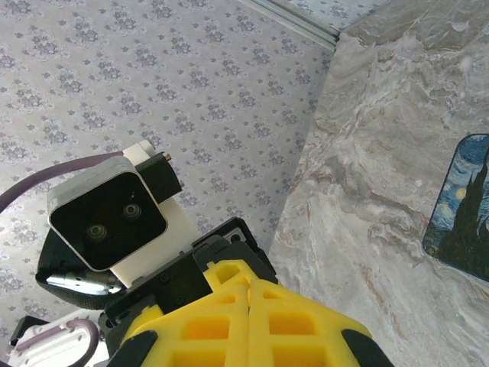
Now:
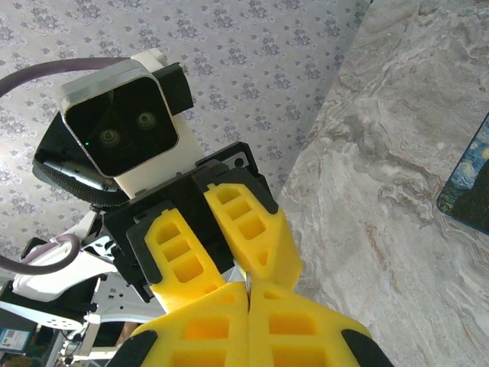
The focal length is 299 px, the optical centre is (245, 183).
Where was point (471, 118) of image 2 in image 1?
[442, 155]
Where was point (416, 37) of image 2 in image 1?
[380, 82]
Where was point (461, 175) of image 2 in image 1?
[441, 216]
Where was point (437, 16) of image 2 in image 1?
[394, 62]
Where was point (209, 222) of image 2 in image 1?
hidden
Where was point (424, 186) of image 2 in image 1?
[410, 224]
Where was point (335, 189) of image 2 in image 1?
[326, 231]
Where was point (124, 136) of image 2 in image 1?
moved
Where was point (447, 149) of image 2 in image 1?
[425, 186]
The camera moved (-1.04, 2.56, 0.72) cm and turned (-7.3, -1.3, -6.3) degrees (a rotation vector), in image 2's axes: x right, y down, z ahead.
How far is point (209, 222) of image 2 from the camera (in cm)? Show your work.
In image 1: hidden, so can't triangulate
Depth by eye ~ 17.5 cm
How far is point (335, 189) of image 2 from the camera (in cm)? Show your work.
In image 1: (326, 231)
Lens distortion: small
Corrected for the turn = (326, 231) rotated by (7.3, 1.3, 6.3) degrees = (328, 202)
Disparity in y = 202 - 189 = 13 px
Pixels from centre = 202 - 183 = 19 px
Depth = (focal length * move down - pixels from centre * move ahead) / disparity = (299 * 2.56 - 19 * 0.72) / 13 = (765.44 - 13.68) / 13 = 751.76 / 13 = 57.8 cm
